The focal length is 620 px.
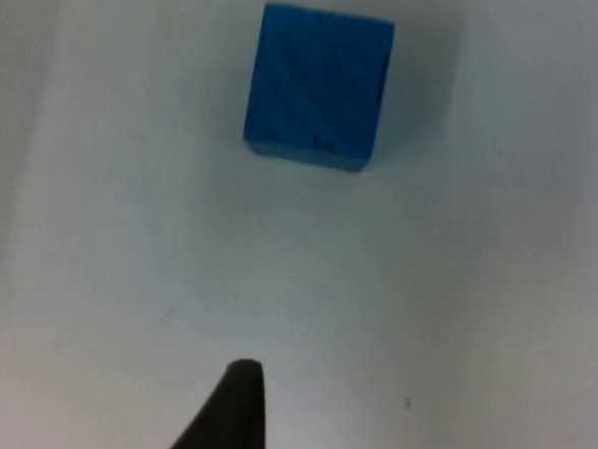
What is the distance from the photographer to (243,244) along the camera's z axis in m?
0.278

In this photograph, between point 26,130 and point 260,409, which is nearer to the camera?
point 260,409

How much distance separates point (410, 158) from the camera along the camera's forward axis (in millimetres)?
280

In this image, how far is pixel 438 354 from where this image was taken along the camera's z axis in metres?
0.276

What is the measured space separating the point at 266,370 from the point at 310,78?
12.9cm

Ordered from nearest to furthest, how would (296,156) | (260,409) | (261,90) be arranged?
(260,409) → (261,90) → (296,156)

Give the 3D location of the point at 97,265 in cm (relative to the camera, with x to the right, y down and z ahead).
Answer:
(-9.1, 1.8, 27.8)

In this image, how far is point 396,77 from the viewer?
0.281 metres

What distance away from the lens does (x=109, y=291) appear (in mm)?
278

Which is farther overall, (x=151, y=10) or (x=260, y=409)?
(x=151, y=10)

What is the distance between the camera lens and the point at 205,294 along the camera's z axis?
27.7cm

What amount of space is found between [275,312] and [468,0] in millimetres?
164

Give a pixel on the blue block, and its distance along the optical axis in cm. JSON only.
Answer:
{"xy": [317, 85], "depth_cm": 22.6}

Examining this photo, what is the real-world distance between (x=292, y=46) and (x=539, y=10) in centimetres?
12.6

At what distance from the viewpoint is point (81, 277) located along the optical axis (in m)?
0.278

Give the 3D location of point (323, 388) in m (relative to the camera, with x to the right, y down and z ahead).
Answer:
(0.011, 0.073, 0.275)

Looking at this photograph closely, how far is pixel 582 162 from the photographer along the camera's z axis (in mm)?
279

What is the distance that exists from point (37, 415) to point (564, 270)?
24.3 cm
